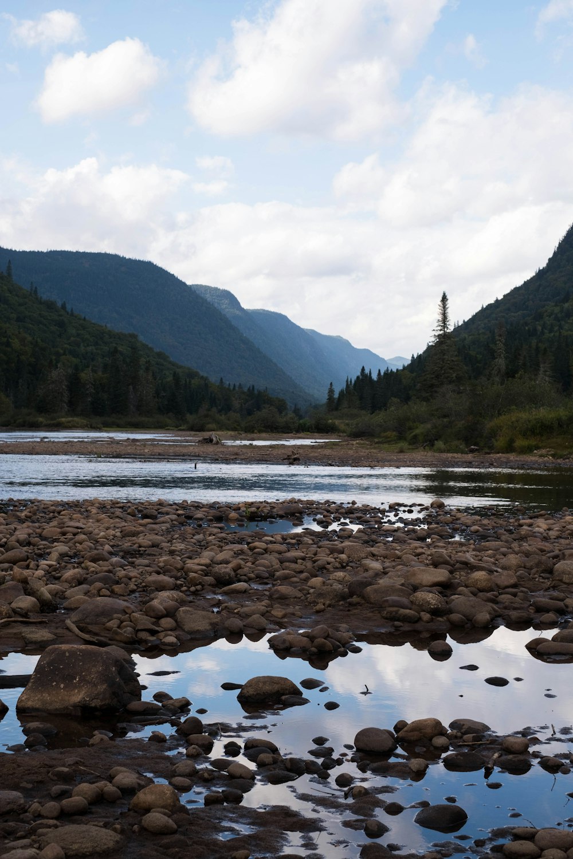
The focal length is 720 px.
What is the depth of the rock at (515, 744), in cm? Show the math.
Edge pixels: (501, 744), (529, 745)
Physical span: about 21.0 cm
Span in the image = sqrt((529 - 501)^2 + (745 - 744)^2) = 28 px
Distance = focal length * physical span / span in the image = 720 * 21.0 / 28 = 540.0 cm
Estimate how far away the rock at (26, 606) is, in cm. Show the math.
Edge pixels: (9, 605), (40, 605)
Physical span: about 37.3 cm
Span in the image = 40 - 9 = 31 px
Distance = focal length * physical span / span in the image = 720 * 37.3 / 31 = 866.3 cm
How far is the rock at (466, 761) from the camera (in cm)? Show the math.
Edge pixels: (442, 761), (485, 761)
Physical span: about 31.5 cm
Span in the image = 485 - 442 = 43 px
Distance = focal length * physical span / span in the image = 720 * 31.5 / 43 = 527.4 cm
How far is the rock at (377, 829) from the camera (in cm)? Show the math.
Edge pixels: (363, 830), (389, 830)
Physical span: about 15.6 cm
Span in the image = 389 - 363 = 26 px
Distance = focal length * physical span / span in the image = 720 * 15.6 / 26 = 432.0 cm
